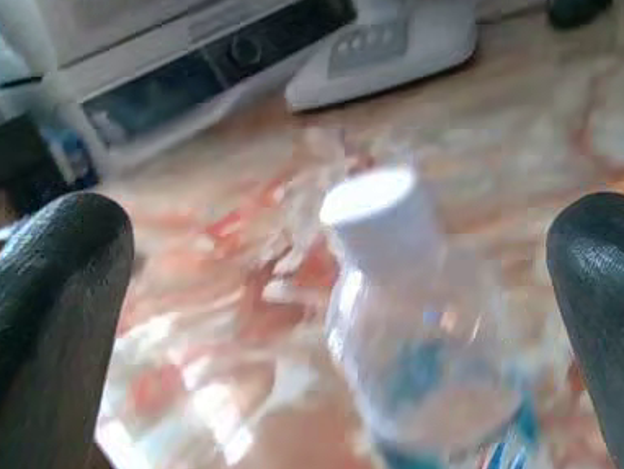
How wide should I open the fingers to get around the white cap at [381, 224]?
3.0 centimeters.
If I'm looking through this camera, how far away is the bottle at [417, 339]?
19.1 centimeters.
